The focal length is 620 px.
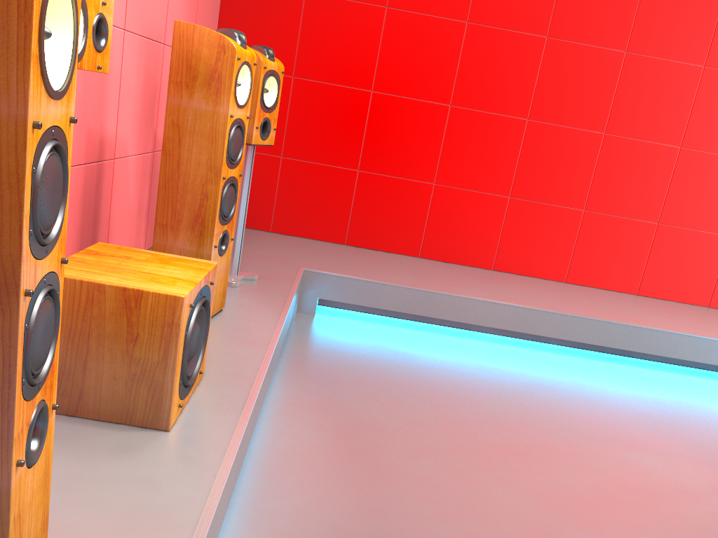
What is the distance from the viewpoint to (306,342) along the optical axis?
3002mm

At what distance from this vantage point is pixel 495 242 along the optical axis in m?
4.12

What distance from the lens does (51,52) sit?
835 mm

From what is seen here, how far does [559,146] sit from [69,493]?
11.5 feet

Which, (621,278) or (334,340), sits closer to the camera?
(334,340)

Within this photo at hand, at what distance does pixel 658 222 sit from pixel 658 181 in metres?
0.27

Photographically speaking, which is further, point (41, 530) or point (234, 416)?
point (234, 416)

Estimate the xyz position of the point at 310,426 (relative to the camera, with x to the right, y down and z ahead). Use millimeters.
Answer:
(-174, 563, 2214)

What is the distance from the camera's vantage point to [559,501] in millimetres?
2024

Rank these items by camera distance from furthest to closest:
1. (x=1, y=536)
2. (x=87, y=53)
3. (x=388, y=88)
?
(x=388, y=88) > (x=87, y=53) > (x=1, y=536)

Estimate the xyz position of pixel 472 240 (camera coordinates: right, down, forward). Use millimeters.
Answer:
(755, -188, 4118)

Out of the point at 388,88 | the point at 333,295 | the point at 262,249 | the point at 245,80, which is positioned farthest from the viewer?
the point at 388,88

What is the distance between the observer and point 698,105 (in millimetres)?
3906

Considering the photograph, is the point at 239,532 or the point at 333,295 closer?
the point at 239,532

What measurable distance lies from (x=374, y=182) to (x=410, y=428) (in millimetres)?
2056

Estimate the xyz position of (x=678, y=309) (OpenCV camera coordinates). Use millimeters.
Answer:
(2058, 260, 4007)

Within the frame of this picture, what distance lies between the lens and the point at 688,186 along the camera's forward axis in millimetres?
4031

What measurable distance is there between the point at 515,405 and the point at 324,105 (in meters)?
2.21

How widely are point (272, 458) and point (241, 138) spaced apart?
3.70 ft

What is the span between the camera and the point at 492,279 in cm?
391

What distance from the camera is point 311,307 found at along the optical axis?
11.1 ft

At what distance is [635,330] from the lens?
11.2 ft

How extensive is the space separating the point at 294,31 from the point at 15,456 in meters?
3.42
